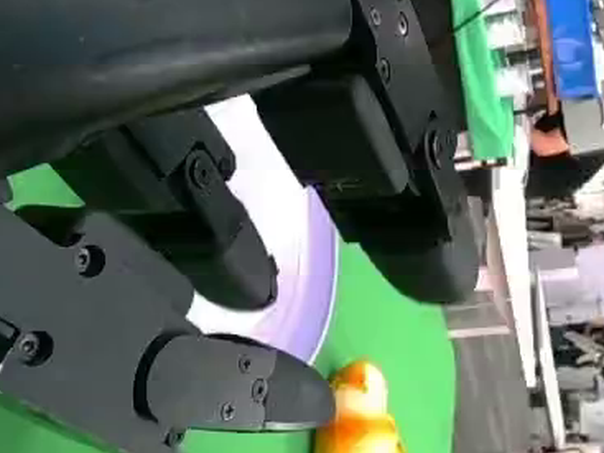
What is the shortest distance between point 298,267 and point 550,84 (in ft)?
3.120

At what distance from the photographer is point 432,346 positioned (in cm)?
72.9

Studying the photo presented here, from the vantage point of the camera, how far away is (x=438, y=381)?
0.740 metres

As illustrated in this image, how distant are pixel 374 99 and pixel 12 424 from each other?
0.507ft

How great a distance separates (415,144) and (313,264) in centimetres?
27.8

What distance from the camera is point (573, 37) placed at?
1122mm

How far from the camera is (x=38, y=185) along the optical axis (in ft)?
0.720

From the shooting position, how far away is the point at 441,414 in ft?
2.407

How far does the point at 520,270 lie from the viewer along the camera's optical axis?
5.050 feet

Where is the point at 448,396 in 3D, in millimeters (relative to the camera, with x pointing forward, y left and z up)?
(777, -178, -207)

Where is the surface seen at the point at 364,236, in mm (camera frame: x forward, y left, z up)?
(137, -13, -2)

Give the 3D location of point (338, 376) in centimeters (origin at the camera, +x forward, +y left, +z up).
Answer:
(42.2, -2.4, -9.8)

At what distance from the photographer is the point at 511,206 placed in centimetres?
145.0

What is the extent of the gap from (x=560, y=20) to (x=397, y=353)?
0.816 m

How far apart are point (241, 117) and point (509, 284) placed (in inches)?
45.21

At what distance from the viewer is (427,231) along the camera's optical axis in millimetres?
130

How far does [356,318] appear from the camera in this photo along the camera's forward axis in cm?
50.5
